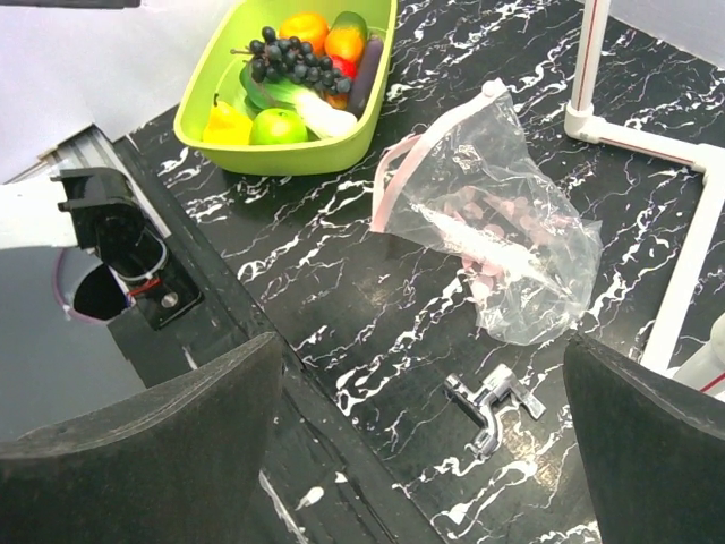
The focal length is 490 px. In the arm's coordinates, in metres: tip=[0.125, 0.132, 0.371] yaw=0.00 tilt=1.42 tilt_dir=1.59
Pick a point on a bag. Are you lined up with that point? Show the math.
Bag: pixel (466, 201)
Where the gripper would land if it went straight down: (471, 497)
Error right in the image: about 0.012 m
Error up in the image: about 0.288 m
Image right, in the arm's axes = (cos(yaw), sin(yaw)) = (cos(0.00), sin(0.00)) = (1.000, 0.000)
Image up, in the arm's axes = (-sin(yaw), cos(yaw)) = (0.000, 1.000)
Move = error right * image right + error up * image up = 0.012 * (1.000, 0.000) + 0.288 * (0.000, 1.000) = (0.012, 0.288) m
Goal = tip + move = (0.125, 0.132) + (0.012, 0.288) = (0.137, 0.420) m
Distance to move = sqrt(0.012^2 + 0.288^2) = 0.288 m
Lined up (within 0.02 m)? 0.288 >= 0.02, so no
